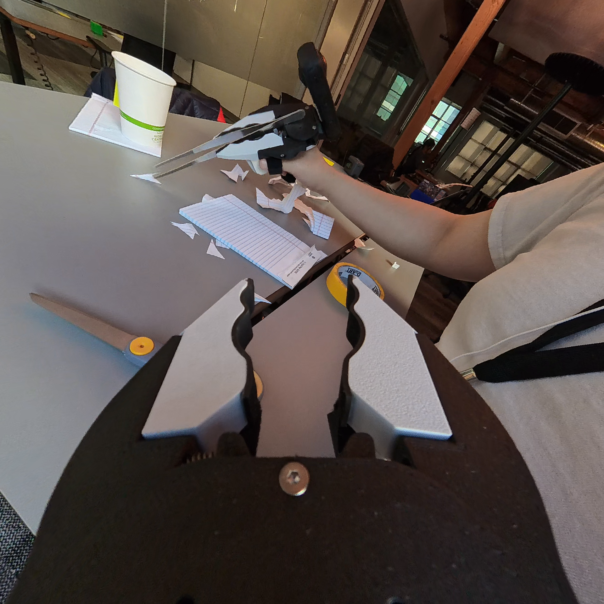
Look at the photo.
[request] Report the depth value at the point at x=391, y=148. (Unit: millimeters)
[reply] Around 3206 mm.
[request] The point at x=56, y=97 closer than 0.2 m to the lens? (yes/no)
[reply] No
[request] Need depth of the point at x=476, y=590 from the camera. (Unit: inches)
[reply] The point at x=476, y=590 sits about 1.5 in away.
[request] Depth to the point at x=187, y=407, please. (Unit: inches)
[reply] The depth is 2.7 in.
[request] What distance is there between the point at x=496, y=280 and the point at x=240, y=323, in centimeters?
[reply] I'd say 30.2 cm.
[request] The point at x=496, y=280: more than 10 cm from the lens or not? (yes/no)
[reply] Yes
